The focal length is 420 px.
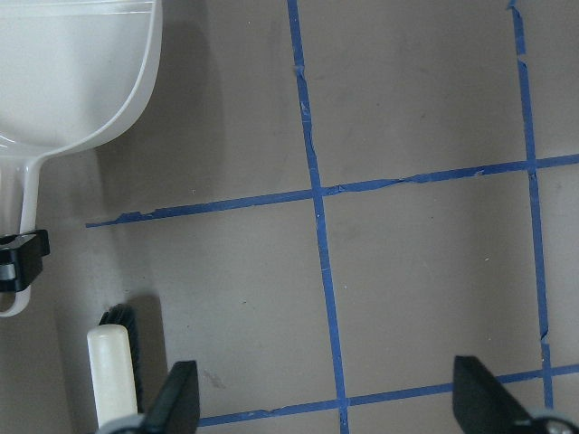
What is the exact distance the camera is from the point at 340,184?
45.7 cm

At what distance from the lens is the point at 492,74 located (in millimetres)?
452

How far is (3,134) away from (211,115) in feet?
0.717

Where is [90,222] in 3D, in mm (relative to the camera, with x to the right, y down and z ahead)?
(-216, 6, 451)

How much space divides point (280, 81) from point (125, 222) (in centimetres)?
22.5

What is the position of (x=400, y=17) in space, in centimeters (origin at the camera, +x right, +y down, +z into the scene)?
(11.5, -21.1, 44.4)

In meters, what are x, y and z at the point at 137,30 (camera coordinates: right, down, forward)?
(-0.159, -0.194, 0.435)

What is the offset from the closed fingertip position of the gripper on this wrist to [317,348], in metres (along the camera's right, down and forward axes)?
(0.017, 0.090, 0.310)

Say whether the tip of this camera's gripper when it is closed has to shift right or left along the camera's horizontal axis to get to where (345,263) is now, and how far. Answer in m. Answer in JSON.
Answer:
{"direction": "right", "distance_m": 0.047}

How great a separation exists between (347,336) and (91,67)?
39.9 cm

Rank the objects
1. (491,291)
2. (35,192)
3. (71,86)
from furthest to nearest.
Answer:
(491,291)
(71,86)
(35,192)

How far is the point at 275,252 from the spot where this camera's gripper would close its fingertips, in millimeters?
302

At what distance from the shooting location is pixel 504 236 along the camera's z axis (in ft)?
1.532

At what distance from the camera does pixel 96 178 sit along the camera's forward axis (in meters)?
0.448

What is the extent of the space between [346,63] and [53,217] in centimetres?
35.3

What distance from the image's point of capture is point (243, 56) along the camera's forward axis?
1.451 ft

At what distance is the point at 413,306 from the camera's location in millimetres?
470

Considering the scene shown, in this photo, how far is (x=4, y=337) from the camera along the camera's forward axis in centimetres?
45.8

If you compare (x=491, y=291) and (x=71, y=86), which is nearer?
(x=71, y=86)

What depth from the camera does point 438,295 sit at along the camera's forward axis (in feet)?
1.542

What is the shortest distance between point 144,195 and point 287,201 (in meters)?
0.153

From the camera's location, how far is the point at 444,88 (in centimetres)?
45.1

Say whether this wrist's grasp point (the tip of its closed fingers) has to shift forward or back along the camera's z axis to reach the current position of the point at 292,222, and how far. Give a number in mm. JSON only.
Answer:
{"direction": "forward", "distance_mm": 298}

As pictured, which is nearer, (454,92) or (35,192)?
(35,192)

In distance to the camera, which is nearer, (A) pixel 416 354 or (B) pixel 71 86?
(B) pixel 71 86

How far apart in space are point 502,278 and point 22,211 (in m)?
0.488

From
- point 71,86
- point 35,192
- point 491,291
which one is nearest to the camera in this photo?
point 35,192
